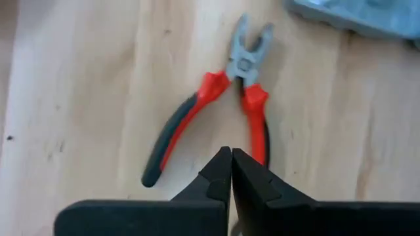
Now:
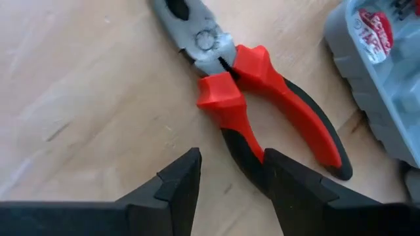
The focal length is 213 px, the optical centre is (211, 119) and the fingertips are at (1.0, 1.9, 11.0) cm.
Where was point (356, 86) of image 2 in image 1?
[328, 19]
